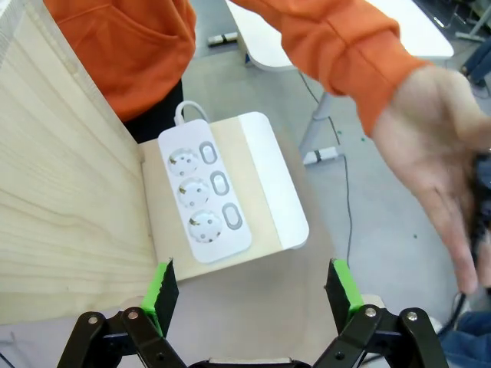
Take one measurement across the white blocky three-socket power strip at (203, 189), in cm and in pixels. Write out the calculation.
Real size ~ 6.8 cm
Edge pixels: (176, 199), (230, 181)
Size in pixels = sqrt((230 - 176)**2 + (199 - 181)**2) = 57 px
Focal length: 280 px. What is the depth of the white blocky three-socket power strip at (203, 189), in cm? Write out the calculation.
Distance from the camera = focal length * real size / size in pixels = 280 * 6.8 / 57 = 33.4 cm
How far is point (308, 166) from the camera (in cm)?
140.7
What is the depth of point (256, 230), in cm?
34.2
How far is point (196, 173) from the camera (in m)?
0.327
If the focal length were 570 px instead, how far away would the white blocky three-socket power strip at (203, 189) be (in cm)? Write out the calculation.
Distance from the camera = focal length * real size / size in pixels = 570 * 6.8 / 57 = 68.0 cm
